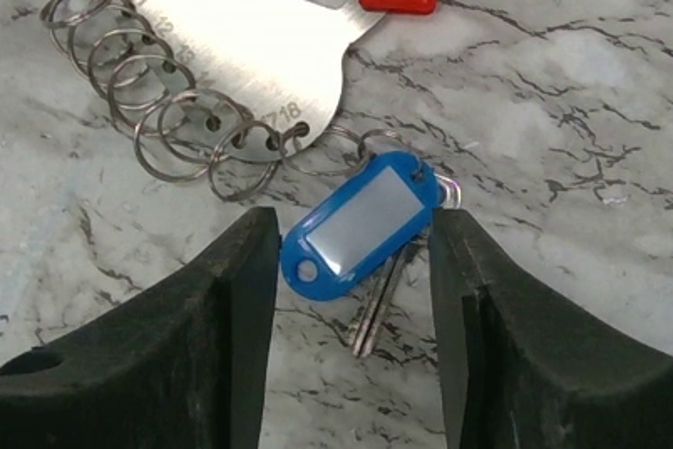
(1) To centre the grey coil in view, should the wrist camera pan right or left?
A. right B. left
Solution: B
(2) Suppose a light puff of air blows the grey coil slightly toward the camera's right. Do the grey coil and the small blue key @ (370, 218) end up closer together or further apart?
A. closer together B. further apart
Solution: A
